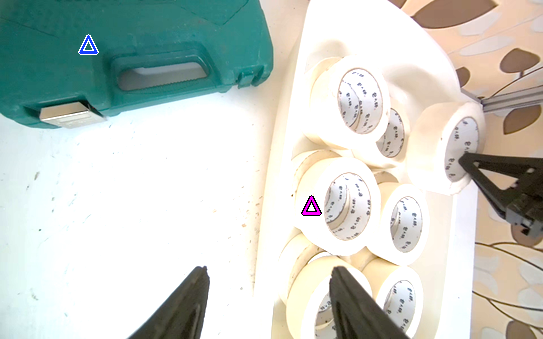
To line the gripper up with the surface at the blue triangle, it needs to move 14.7 centimetres left.
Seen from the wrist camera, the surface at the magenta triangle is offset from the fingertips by 4.7 centimetres right.
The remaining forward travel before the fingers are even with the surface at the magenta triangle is 11.3 centimetres.
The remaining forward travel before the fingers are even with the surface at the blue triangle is 11.7 centimetres.
